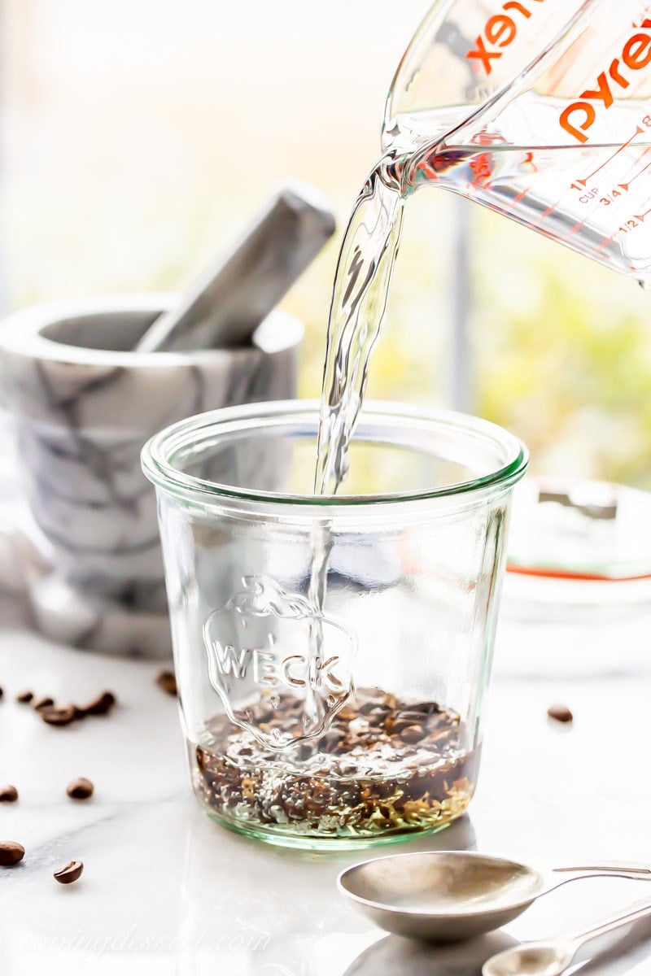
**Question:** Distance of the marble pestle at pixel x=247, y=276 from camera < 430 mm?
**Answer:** nope

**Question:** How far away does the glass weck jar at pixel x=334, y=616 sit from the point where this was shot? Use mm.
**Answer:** 524 mm

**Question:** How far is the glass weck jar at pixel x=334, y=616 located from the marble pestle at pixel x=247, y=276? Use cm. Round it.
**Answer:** 16 cm

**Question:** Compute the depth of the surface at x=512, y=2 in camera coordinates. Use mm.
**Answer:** 509 mm

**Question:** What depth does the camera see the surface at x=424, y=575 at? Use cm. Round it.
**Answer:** 52 cm

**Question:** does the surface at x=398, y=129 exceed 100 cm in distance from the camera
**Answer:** nope

